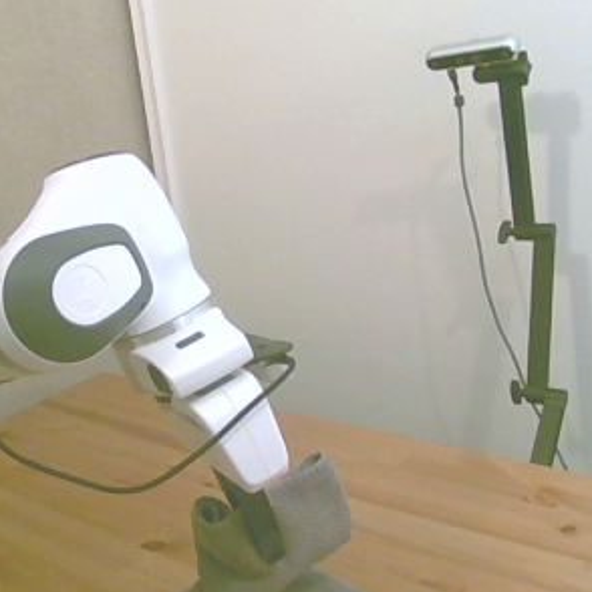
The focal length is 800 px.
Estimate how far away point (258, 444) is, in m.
0.540
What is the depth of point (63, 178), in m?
0.562
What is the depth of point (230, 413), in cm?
53.7
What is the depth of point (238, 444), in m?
0.536
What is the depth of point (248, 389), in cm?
54.4
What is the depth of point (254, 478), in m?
0.539
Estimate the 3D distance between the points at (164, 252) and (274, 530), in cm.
24.5
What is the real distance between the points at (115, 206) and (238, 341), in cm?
12.8
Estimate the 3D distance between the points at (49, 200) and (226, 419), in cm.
19.4
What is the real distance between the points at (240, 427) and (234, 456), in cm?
1.9
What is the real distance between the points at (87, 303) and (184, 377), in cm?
8.3
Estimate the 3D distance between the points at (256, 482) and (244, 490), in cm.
8.5
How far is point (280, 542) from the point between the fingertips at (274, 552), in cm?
1.4
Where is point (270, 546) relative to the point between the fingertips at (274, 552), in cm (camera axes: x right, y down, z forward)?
-0.4, -0.9, -1.1
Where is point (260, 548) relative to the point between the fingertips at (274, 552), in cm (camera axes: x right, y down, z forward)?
-1.2, -0.7, -1.1
